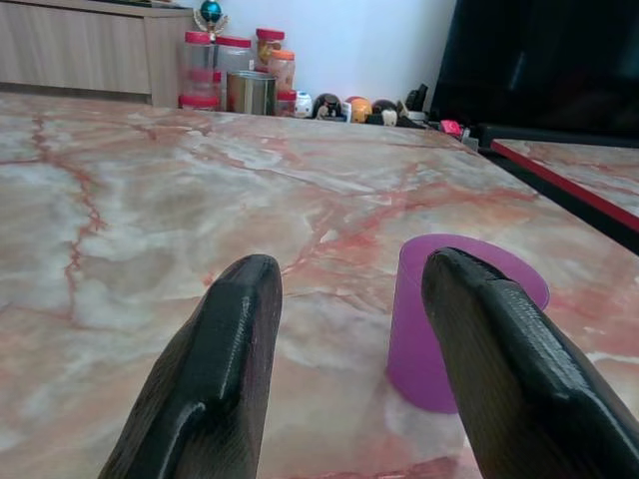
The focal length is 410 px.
The point at (551, 224) and the jars @ (235, 57) sit about 1.13 metres from each other.
In this image, the depth of the jars @ (235, 57) is roughly 1.29 metres.
From the lens, the point at (551, 224) is about 0.49 metres away.
In the real scene, the point at (278, 48) and the point at (350, 108) are separated by 0.32 metres, point to point.
